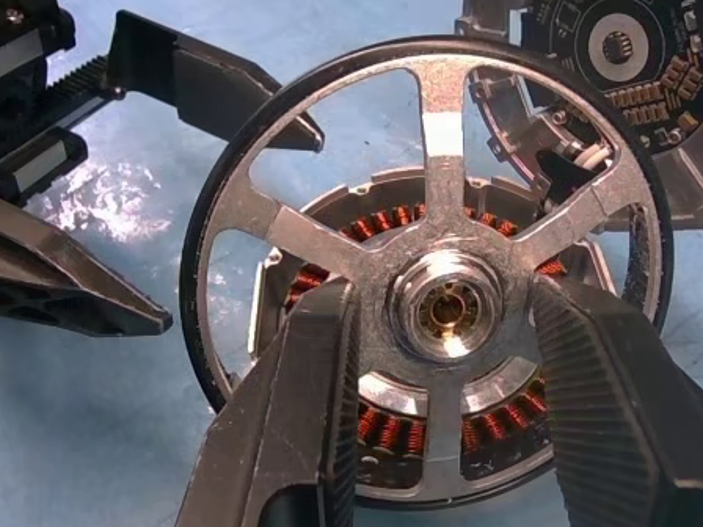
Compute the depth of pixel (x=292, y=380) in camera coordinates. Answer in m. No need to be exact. 0.07
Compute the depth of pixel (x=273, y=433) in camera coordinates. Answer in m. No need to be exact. 0.07
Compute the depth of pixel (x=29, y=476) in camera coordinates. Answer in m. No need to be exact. 0.17
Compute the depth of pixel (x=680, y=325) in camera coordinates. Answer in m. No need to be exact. 0.18
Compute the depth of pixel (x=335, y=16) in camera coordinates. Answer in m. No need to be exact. 0.29
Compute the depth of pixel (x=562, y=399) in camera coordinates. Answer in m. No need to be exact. 0.08
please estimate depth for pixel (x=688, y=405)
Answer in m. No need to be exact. 0.07
